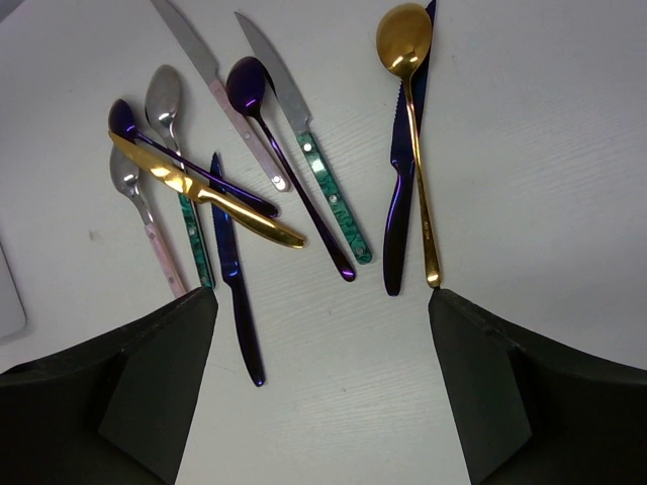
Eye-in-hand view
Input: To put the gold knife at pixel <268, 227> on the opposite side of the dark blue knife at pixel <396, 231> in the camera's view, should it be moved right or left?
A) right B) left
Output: A
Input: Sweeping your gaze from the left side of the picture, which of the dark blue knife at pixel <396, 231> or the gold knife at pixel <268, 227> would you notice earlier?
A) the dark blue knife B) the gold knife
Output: B
